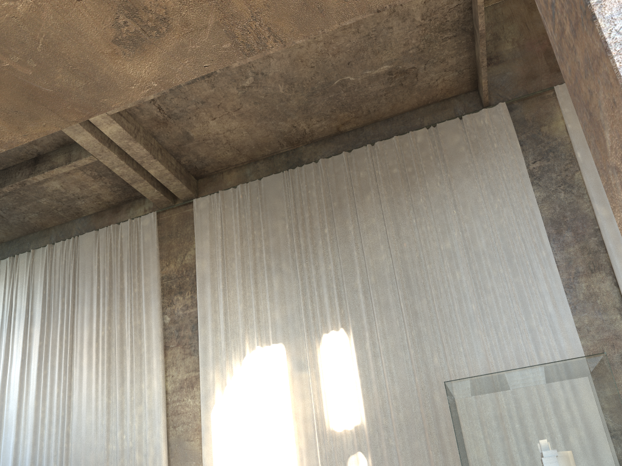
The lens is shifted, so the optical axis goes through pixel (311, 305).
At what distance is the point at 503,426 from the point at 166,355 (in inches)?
2059

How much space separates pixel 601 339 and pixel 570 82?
8.20m

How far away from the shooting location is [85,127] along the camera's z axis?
11.0 meters

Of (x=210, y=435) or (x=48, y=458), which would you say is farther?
(x=48, y=458)

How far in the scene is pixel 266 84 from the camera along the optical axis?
1114 centimetres

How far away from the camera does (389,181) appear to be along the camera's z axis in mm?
11875

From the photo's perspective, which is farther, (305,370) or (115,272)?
(115,272)

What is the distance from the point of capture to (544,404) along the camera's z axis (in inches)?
2017

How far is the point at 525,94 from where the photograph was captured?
1158 centimetres

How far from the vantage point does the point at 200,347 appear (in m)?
12.2

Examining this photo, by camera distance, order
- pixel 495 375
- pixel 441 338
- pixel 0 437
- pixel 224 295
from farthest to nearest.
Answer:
1. pixel 495 375
2. pixel 0 437
3. pixel 224 295
4. pixel 441 338

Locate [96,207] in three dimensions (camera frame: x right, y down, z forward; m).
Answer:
(-5.87, -2.66, 14.59)

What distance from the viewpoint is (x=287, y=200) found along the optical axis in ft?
41.4

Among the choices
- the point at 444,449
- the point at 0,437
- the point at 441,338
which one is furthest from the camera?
the point at 0,437

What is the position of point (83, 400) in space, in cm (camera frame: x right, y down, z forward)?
(-546, 230, 1281)

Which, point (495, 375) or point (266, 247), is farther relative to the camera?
point (495, 375)

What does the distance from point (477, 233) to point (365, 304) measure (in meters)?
2.67

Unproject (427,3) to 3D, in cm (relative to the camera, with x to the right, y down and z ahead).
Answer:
(213, -551, 976)

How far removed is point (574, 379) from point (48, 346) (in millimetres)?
51918

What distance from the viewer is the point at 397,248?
1134 centimetres

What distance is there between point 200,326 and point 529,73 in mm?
9241

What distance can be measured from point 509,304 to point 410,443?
10.7 ft

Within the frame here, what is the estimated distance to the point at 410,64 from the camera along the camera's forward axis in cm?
1109
